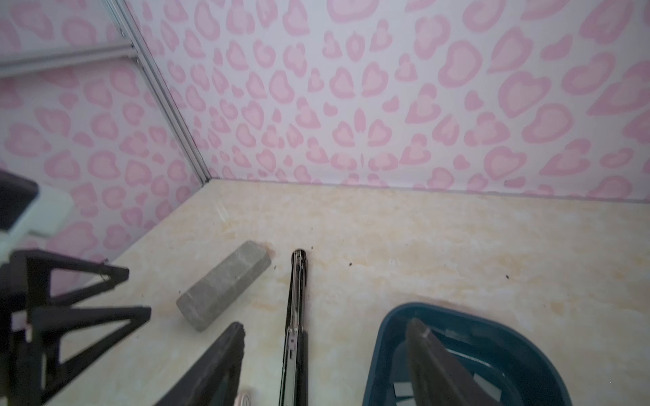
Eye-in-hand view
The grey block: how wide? It measures about 0.068 m.
